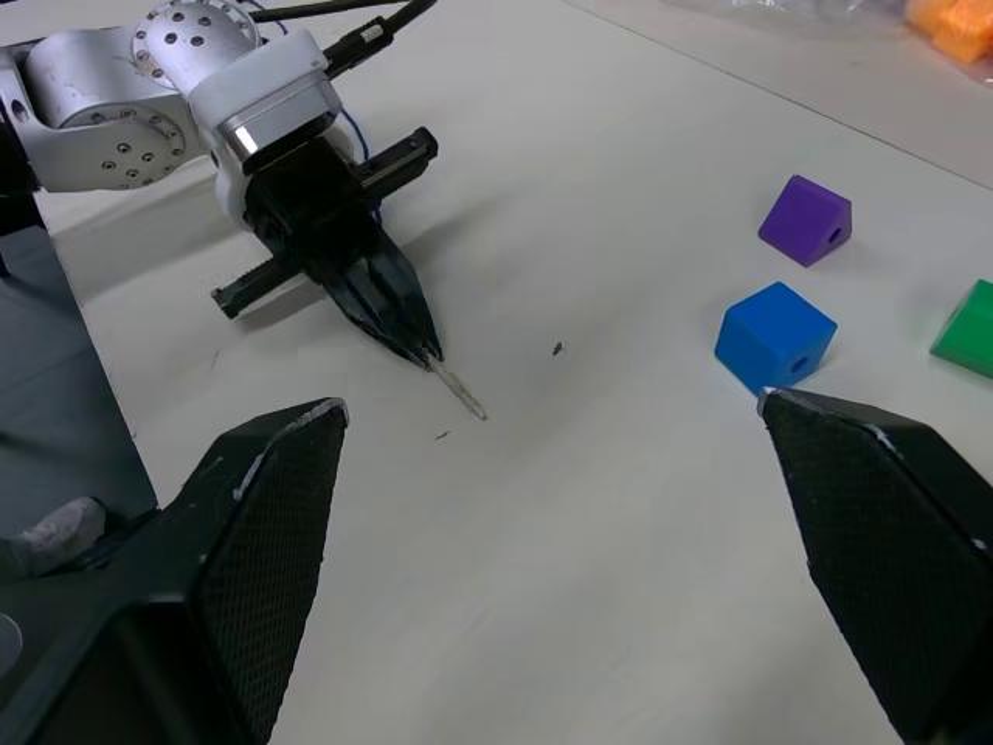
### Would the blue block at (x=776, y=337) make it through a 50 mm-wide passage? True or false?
true

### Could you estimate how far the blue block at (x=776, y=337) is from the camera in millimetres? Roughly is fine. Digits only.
222

